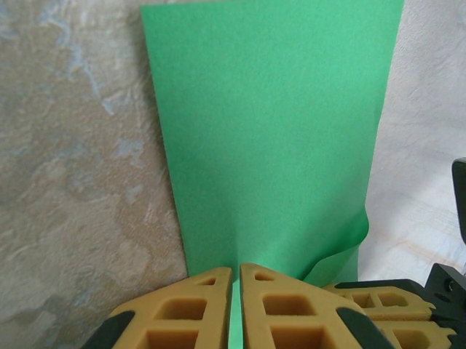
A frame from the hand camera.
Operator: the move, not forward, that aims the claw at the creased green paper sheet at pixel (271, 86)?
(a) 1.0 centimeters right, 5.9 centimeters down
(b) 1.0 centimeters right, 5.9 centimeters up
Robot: (b) 1.0 centimeters right, 5.9 centimeters up
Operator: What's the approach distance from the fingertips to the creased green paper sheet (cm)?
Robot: 0.9 centimeters.
